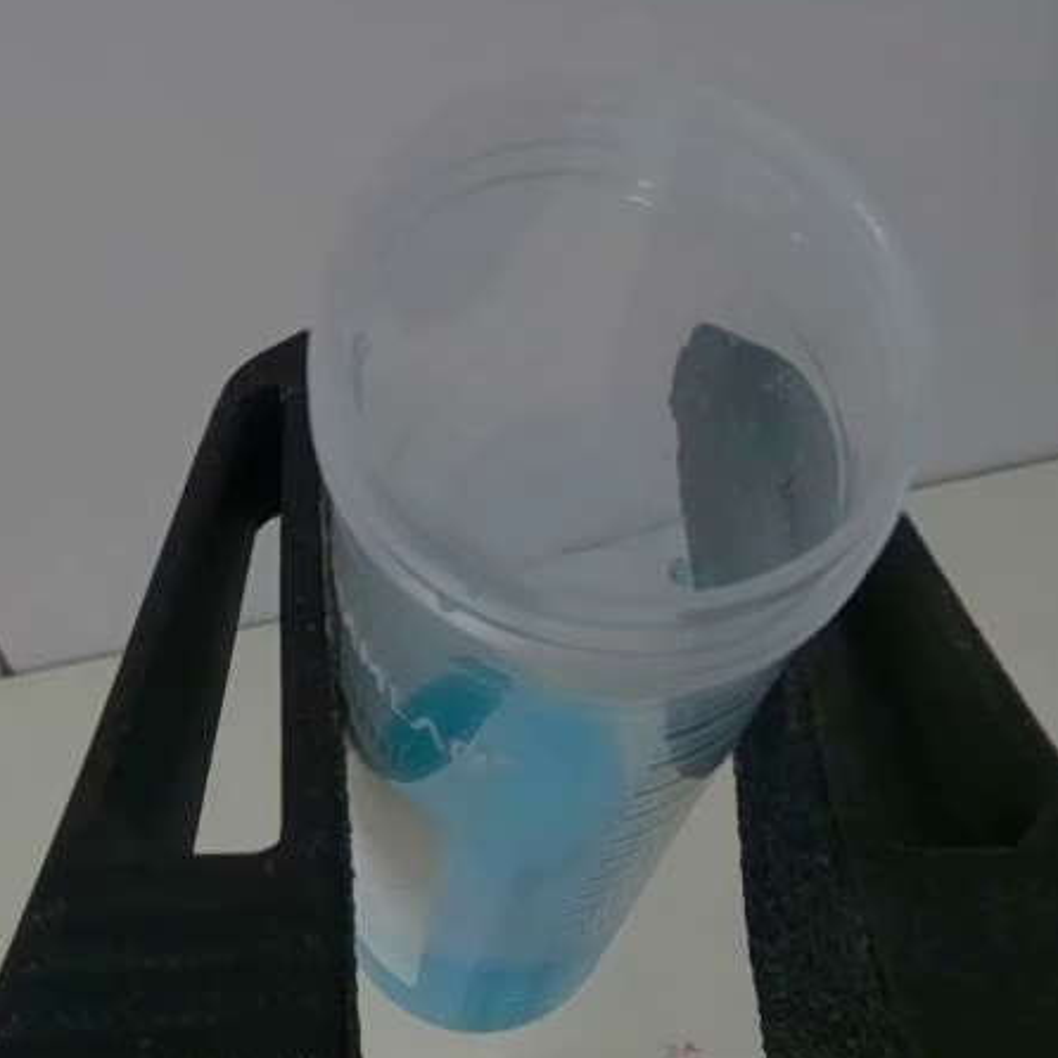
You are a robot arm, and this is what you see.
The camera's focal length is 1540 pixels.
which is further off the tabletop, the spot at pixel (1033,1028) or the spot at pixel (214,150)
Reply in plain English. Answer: The spot at pixel (1033,1028) is higher.
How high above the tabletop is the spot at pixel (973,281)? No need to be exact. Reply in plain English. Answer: It's 82 millimeters up.
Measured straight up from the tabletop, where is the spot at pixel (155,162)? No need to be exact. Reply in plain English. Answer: It's 174 millimeters up.
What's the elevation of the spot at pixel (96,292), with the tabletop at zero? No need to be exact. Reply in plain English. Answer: It's 140 millimeters up.
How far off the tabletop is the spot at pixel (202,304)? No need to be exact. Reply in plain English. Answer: Its height is 129 millimeters.
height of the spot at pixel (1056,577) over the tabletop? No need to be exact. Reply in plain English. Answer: Its height is 0 millimeters.
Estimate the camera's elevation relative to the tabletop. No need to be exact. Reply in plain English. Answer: It's 376 millimeters up.
